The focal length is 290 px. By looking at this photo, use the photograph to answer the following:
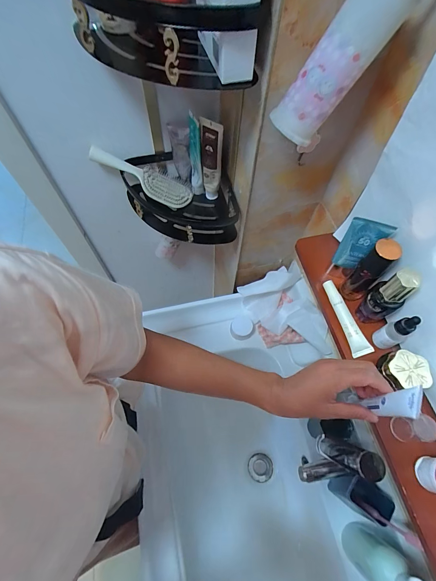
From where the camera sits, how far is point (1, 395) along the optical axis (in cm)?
20.5

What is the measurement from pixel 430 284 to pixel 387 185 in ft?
0.445

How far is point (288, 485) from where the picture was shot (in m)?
0.663

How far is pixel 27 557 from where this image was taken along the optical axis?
22.0cm

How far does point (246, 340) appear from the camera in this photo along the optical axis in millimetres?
720

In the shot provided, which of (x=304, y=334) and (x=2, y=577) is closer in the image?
(x=2, y=577)

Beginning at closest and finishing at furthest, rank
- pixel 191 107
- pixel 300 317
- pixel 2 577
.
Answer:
pixel 2 577, pixel 191 107, pixel 300 317

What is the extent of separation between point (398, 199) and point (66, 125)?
54.6 cm

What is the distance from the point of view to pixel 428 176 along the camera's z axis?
30.8cm

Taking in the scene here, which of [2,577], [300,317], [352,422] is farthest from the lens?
[300,317]

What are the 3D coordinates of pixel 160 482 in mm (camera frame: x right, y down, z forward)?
(-137, 458, 683)

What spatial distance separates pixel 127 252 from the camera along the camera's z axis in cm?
88.5

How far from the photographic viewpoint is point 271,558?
59.4 cm

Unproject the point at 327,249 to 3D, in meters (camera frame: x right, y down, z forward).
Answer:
(0.193, -0.072, 0.506)

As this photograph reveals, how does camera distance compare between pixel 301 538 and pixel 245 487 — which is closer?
pixel 301 538

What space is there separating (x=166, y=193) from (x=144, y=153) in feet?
0.294

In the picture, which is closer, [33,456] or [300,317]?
[33,456]

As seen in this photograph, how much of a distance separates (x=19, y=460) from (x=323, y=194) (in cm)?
57.3

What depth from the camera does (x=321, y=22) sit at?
11.89 inches

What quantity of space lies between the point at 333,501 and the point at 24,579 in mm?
607

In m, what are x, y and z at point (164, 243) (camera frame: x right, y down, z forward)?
(-0.149, -0.131, 0.804)

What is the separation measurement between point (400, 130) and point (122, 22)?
362mm

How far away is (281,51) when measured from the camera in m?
0.317
